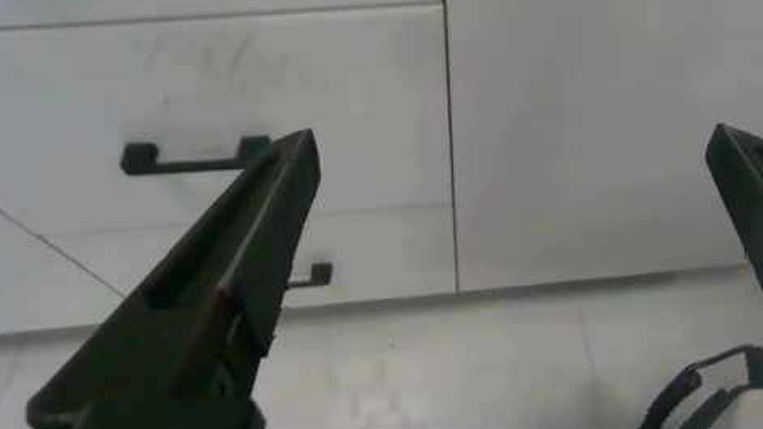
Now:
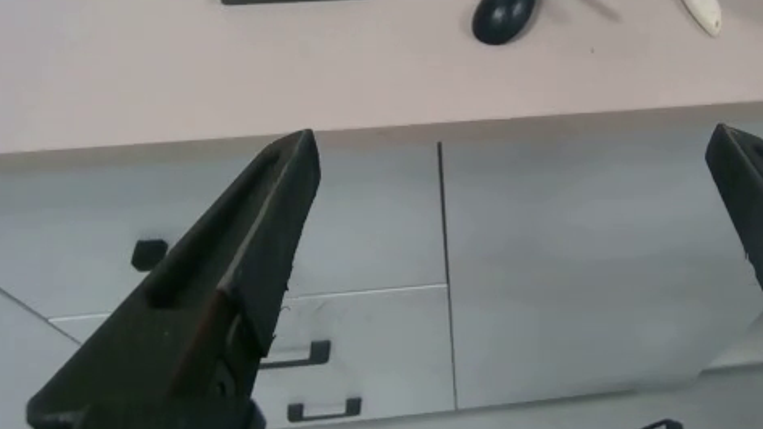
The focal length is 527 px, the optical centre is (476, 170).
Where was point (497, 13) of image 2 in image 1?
out of view
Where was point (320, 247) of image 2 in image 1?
out of view
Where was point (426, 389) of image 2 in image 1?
[413, 257]
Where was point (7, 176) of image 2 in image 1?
out of view
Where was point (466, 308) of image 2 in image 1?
[472, 59]
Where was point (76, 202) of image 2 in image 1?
out of view
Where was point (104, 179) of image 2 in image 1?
out of view
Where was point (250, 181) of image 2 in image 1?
on the gripper
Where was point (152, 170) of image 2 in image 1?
out of view
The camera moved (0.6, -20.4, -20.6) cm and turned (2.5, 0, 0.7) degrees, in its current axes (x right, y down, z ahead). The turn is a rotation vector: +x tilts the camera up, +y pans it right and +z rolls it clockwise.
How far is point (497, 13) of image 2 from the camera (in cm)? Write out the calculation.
In image 1: out of view, so can't triangulate
Estimated depth: about 35.2 cm
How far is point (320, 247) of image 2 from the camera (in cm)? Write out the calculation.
In image 1: out of view, so can't triangulate
Estimated depth: about 42.0 cm
